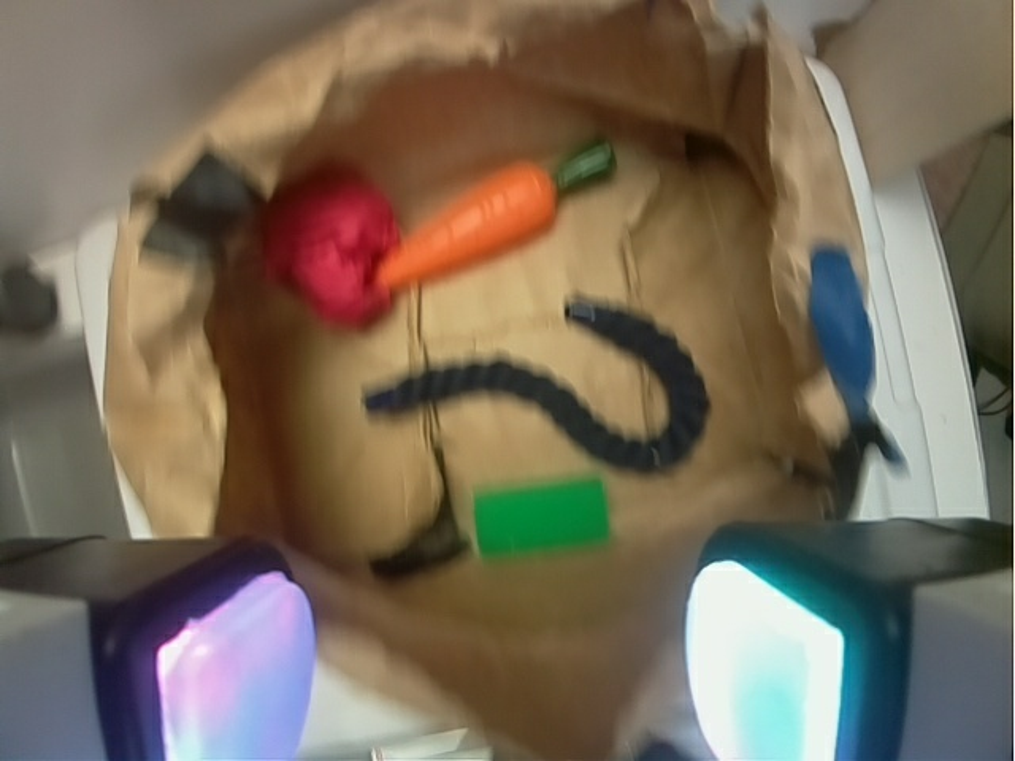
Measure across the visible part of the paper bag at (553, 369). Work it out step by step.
Actual span ~ 22.2 cm
Edges: (111, 316), (841, 405)
Span in the image = sqrt((841 - 111)**2 + (405 - 316)**2) = 735 px
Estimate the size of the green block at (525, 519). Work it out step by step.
Actual span ~ 6.2 cm
Edges: (477, 525), (607, 509)
Span in the image = sqrt((607 - 477)**2 + (525 - 509)**2) = 131 px
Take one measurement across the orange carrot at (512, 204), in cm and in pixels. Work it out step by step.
Actual span ~ 12.4 cm
Edges: (377, 277), (611, 152)
Span in the image = sqrt((611 - 377)**2 + (277 - 152)**2) = 265 px
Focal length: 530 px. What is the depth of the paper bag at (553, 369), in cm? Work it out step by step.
Distance = focal length * actual span / span in the image = 530 * 22.2 / 735 = 16.0 cm
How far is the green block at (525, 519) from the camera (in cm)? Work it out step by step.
Distance = focal length * actual span / span in the image = 530 * 6.2 / 131 = 25.1 cm
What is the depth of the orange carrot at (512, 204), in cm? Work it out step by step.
Distance = focal length * actual span / span in the image = 530 * 12.4 / 265 = 24.8 cm
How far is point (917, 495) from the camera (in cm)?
25.9
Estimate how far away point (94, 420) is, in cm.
30.3
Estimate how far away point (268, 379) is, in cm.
26.4
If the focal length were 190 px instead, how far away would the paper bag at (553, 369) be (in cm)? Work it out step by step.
Distance = focal length * actual span / span in the image = 190 * 22.2 / 735 = 5.7 cm
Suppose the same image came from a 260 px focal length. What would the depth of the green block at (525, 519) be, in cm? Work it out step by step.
Distance = focal length * actual span / span in the image = 260 * 6.2 / 131 = 12.3 cm
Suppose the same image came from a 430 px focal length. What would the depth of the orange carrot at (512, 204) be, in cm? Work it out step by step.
Distance = focal length * actual span / span in the image = 430 * 12.4 / 265 = 20.1 cm
